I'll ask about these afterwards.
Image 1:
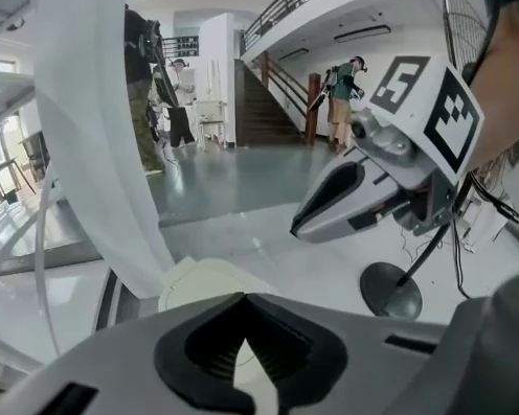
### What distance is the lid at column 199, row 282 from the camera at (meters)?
0.322 m.

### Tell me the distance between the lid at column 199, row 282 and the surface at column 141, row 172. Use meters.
0.521 m.

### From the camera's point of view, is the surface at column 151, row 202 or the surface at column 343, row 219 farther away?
The surface at column 151, row 202.

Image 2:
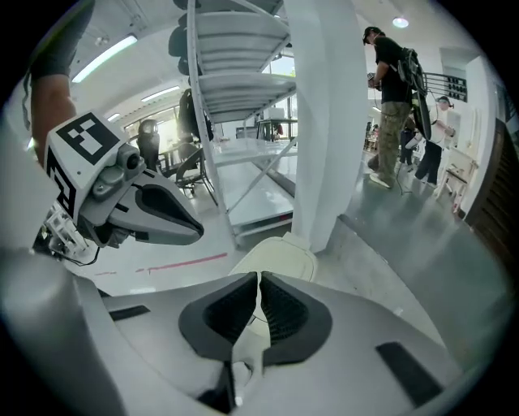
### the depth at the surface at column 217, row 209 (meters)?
1.415 m.

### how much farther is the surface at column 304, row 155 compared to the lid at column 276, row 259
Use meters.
0.192 m.

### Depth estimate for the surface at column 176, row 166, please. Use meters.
1.590 m.

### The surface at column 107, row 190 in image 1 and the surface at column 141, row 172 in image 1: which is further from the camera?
The surface at column 141, row 172 in image 1.

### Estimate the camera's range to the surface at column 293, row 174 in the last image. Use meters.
1.204 m.

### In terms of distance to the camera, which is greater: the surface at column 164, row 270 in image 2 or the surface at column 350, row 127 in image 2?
The surface at column 164, row 270 in image 2.

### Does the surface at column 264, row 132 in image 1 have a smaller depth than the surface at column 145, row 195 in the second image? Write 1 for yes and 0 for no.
0

